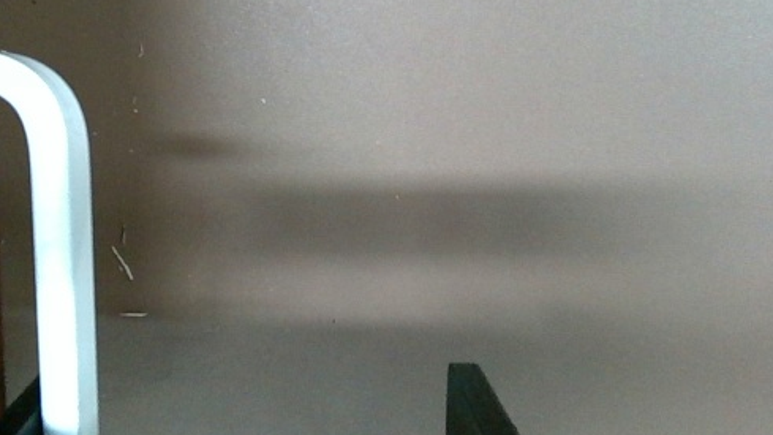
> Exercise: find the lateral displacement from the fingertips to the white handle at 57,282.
left 0.038m
